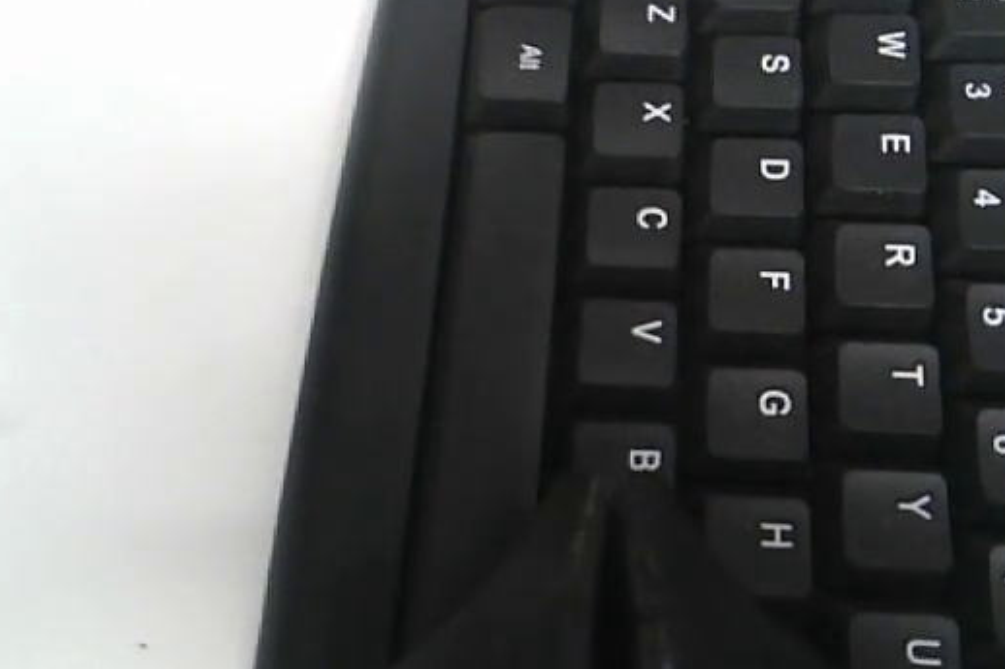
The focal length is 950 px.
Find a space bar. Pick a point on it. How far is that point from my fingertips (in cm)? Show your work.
Where the fingertips would meet: pixel (610, 594), depth ≈ 12.0 cm
Space bar: pixel (489, 365), depth ≈ 14.2 cm
Ahead = object depth − fingertip depth = 14.2 − 12.0 = 2.2 cm
Right of the fingertips ≈ -1.8 cm
Down from the fingertips ≈ -2.8 cm
Total distance = √(ahead² + right² + down²) = √(2.2² + (-1.8)² + (-2.8)²) = 4.0 cm
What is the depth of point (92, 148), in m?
0.174
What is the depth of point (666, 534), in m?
0.098
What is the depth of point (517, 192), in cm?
15.1
